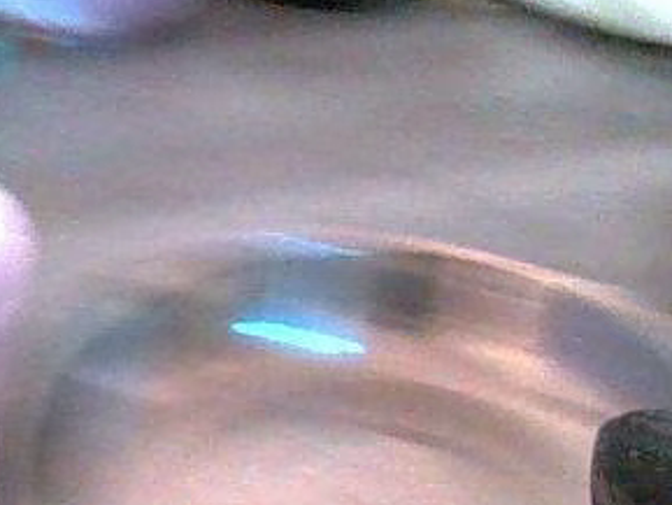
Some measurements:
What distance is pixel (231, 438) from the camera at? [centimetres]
It's roughly 20 cm from the lens.
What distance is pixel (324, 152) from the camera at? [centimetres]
39 cm or so.
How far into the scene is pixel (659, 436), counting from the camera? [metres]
0.10 m or so.
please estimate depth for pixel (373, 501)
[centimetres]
Around 19 cm.
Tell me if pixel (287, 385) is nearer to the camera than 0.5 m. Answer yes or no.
yes
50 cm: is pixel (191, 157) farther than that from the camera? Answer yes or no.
no
